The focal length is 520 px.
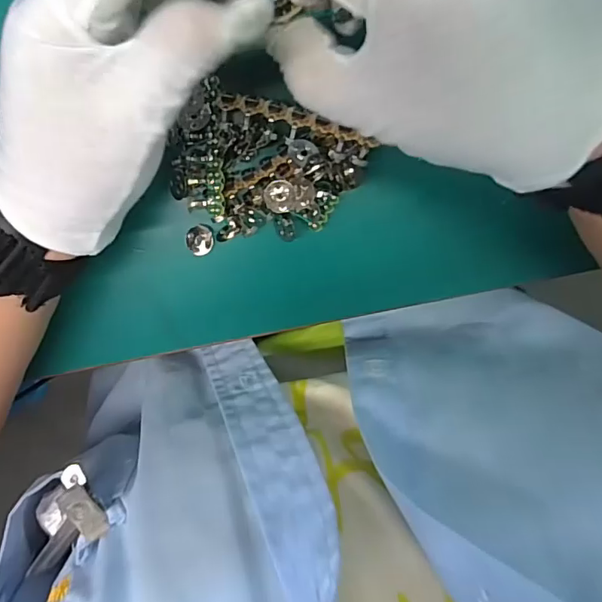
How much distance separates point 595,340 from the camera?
27.3 centimetres

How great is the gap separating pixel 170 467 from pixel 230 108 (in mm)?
158

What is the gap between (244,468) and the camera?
21.7 cm

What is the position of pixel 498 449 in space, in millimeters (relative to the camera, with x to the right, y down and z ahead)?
(70, 52, 215)

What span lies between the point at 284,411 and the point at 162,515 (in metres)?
0.06

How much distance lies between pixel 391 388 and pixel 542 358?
0.238 ft

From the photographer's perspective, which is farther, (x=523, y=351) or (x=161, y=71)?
(x=523, y=351)

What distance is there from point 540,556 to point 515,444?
38 mm

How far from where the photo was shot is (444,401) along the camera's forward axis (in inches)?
9.21

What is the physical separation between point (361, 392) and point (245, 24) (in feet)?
0.52

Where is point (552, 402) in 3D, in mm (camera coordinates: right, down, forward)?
(97, 37, 230)

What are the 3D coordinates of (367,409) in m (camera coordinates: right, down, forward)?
(0.025, 0.043, 0.231)

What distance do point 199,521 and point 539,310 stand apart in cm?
20.2

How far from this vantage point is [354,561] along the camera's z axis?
205 millimetres

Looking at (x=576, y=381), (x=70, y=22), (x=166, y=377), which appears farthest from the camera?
(x=166, y=377)

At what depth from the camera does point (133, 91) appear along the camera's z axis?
0.475 ft

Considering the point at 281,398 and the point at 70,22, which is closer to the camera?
the point at 70,22

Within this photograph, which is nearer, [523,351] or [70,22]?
[70,22]

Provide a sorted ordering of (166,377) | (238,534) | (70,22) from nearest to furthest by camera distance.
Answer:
(70,22) → (238,534) → (166,377)

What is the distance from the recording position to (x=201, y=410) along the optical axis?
24.8 centimetres

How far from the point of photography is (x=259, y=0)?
0.450 feet

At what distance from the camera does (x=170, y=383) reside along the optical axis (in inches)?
10.96

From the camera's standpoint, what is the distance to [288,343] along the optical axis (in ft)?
1.01
